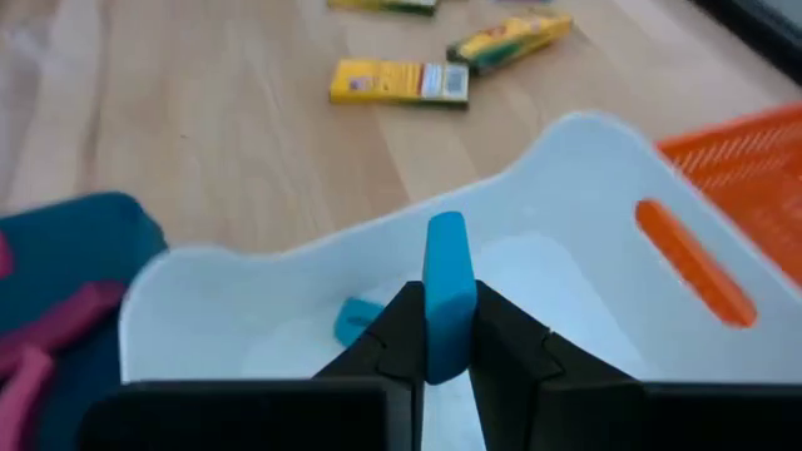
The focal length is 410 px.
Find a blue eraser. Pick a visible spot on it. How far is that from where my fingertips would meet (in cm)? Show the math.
Where the fingertips would meet: at (442, 297), depth ~ 10.9 cm
Blue eraser: at (449, 282), depth ~ 9.0 cm
Ahead = object depth - fingertip depth = 9.0 - 10.9 = -1.9 cm
Right of the fingertips ~ 0.0 cm
Down from the fingertips ~ -0.6 cm
Straight-line distance = sqrt(ahead**2 + right**2 + down**2) = sqrt((-1.9)**2 + 0.0**2 + (-0.6)**2) = 2.0 cm
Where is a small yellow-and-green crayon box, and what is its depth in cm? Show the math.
Position in the image: (371, 80)
Edge pixels: (334, 80), (468, 86)
Span in the image = sqrt((468 - 334)**2 + (86 - 80)**2) = 134 px
Physical span ~ 9.4 cm
Distance from the camera = focal length * physical span / span in the image = 410 * 9.4 / 134 = 28.8 cm
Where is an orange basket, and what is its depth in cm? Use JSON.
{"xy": [739, 158], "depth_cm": 21.6}
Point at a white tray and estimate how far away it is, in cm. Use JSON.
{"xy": [229, 312], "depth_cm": 16.3}
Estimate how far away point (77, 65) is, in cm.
31.7
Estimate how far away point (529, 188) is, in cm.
19.5
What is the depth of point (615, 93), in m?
0.291
